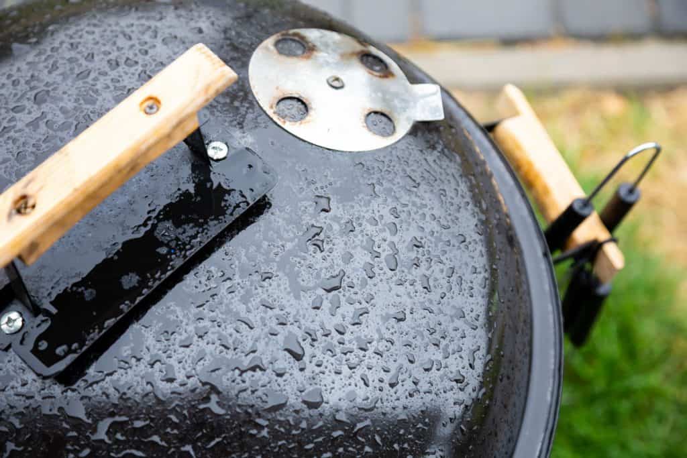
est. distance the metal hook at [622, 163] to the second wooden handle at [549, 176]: 51 mm.
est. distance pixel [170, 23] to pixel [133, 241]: 134 mm.
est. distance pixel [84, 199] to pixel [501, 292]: 230 mm.
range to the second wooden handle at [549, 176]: 703 mm.
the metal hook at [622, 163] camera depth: 711 mm.
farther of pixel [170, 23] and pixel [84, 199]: Pixel [170, 23].
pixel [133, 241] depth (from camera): 533 mm.
